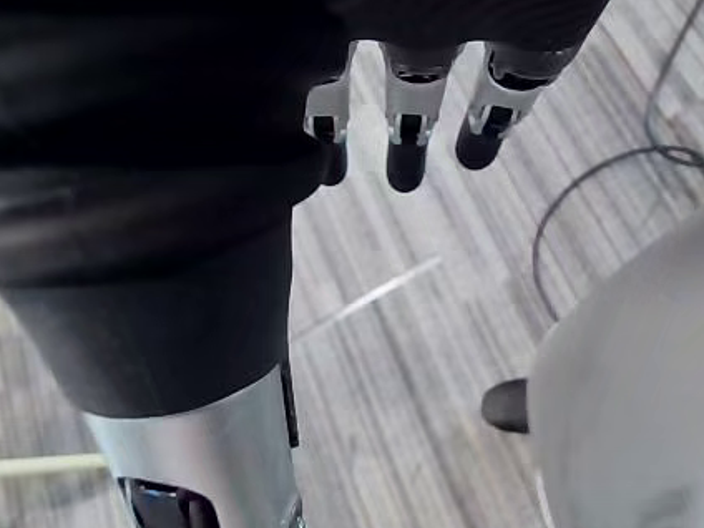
Input: farther from camera: point column 334, row 314 than point column 123, row 361? (yes/no)
Output: yes
Input: How far apart are point column 123, row 361 and point column 450, row 5 in real space, point to point (centimetres)? Digits only.
Output: 6.3
Input: Tell me how far into the scene point column 113, row 435 sits, measured from the camera. Report lengths in centimetres. Digits only.
Output: 7.1
Input: Estimate the camera's range to point column 450, row 5. Report lengths in centimetres. Digits only.
Output: 7.0
Input: In this picture, how far from the camera is point column 479, row 135 (centimetres)? Digits only.
Output: 16.6
Input: What's the depth to point column 442, row 191 (centimetres)? Digits only.
Output: 78.2
Input: Let me know whether point column 339, row 502 is farther from the camera than 100 cm. (yes/no)
Output: no
Input: How distant is point column 479, row 135 from point column 339, row 502 (centimetres)? Digits only.
Output: 71.2
